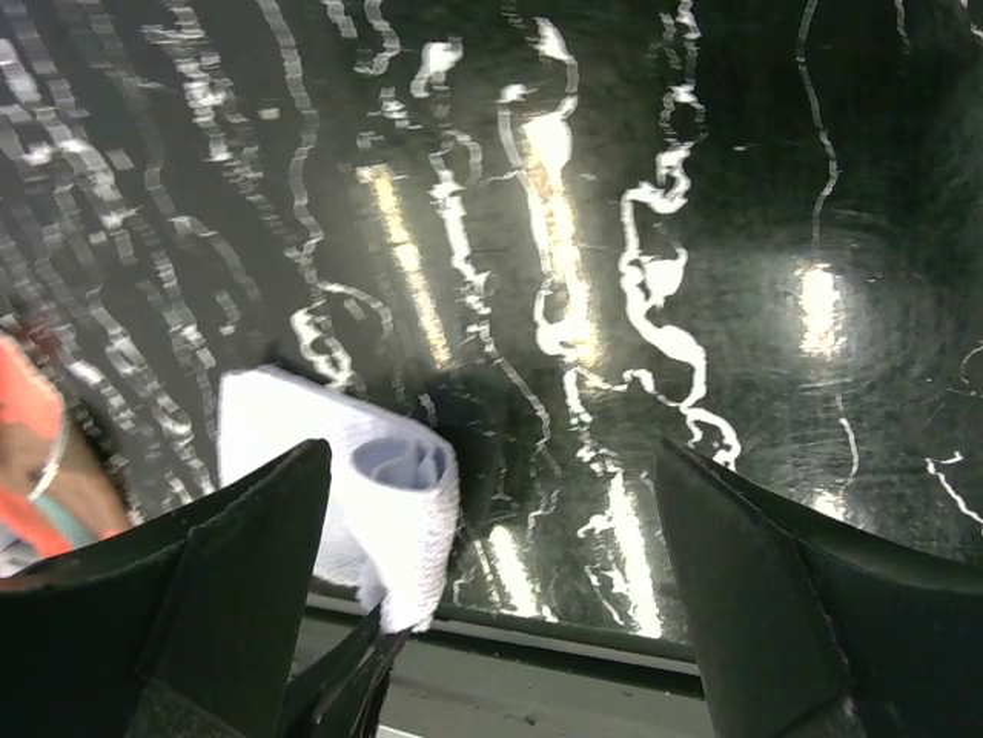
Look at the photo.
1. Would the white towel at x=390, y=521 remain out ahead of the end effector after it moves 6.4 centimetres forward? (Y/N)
N
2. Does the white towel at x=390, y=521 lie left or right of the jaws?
Left
